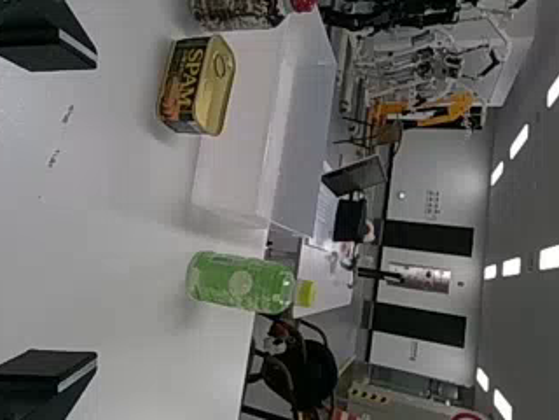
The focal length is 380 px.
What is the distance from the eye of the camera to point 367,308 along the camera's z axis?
791.4 centimetres

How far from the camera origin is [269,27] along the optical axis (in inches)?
16.22

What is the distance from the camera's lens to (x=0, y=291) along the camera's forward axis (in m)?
0.255

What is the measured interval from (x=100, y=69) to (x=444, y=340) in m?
8.367

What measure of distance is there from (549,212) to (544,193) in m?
0.365

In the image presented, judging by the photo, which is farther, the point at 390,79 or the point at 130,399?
the point at 390,79

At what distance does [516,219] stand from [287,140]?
22.454 ft

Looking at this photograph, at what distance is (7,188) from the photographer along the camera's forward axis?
0.825 feet

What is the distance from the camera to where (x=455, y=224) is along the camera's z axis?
7391 mm

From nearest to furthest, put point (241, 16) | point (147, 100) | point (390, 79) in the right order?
point (147, 100) → point (241, 16) → point (390, 79)

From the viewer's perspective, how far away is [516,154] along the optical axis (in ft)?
20.603

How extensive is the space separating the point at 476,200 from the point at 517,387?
337.1 cm

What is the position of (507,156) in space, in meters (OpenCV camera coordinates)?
(4.050, -0.948, 6.672)

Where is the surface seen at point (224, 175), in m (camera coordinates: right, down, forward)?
(-0.065, -0.040, 0.448)

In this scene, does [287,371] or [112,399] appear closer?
[112,399]

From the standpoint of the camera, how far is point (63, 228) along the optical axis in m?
0.296

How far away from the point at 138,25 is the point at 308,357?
1664 millimetres

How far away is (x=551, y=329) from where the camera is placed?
4467mm

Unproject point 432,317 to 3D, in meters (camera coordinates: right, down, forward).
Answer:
(3.044, 2.145, 7.526)

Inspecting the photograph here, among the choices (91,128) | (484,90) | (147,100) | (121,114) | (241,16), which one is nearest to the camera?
(91,128)

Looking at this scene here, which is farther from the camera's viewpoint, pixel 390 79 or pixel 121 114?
pixel 390 79

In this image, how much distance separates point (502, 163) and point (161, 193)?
769.5cm

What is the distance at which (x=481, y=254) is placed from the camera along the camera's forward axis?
7255 mm
